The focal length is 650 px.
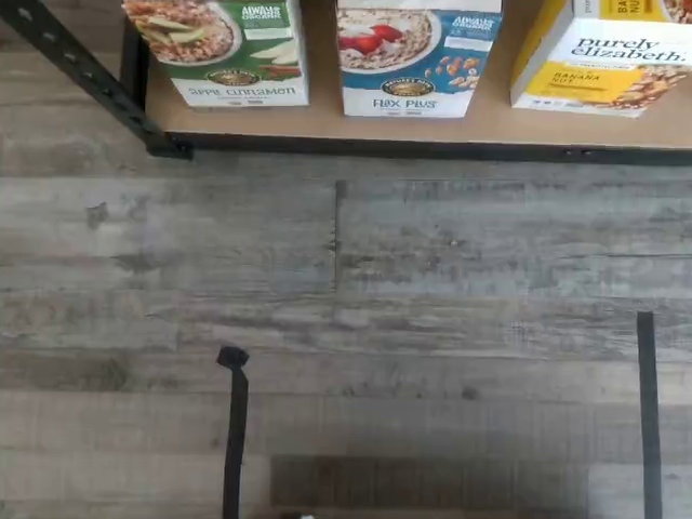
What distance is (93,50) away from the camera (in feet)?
2.569

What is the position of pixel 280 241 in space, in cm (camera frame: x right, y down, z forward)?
(-8.8, -3.5, 76.3)

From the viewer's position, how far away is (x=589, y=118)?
26.84 inches

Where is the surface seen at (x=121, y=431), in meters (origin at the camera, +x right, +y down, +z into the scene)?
(-0.266, 0.183, 0.747)

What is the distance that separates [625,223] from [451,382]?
0.886 ft

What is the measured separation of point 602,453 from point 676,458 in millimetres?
81

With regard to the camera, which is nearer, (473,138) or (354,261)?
(473,138)

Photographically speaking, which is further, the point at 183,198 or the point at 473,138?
the point at 183,198

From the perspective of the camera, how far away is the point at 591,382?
734 millimetres

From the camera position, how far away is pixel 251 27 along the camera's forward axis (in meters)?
0.526

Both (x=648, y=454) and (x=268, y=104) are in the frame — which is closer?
(x=268, y=104)

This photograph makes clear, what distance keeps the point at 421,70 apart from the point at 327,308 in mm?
295

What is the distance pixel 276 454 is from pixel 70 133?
0.451 metres

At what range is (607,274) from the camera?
74.5 centimetres

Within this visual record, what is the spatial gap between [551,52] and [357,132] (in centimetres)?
21.5

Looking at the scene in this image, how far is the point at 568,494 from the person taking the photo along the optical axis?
2.376 ft

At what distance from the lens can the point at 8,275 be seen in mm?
770

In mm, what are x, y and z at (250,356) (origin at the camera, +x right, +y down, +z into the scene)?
(-121, 98, 750)

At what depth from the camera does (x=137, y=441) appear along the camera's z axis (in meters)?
0.745

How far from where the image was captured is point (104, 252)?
769 millimetres

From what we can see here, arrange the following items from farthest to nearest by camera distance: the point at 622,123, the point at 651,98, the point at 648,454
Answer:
the point at 648,454, the point at 622,123, the point at 651,98

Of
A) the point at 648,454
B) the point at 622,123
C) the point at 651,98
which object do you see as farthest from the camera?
the point at 648,454

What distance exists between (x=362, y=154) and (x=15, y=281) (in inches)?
17.04
